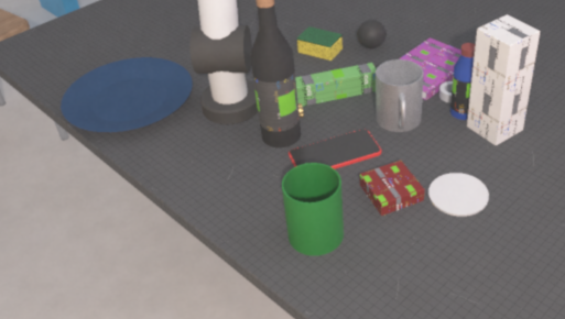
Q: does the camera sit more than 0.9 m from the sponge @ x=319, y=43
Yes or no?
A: yes
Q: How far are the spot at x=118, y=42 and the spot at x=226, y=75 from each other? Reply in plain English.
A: My estimate is 0.45 m.
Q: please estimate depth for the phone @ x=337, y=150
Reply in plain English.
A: Looks like 1.21 m.
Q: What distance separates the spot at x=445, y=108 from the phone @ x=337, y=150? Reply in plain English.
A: It's about 0.25 m.
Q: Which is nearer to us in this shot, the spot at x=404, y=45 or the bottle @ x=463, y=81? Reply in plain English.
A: The bottle @ x=463, y=81 is nearer the lens.
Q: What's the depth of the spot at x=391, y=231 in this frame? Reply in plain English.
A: Its depth is about 1.06 m.
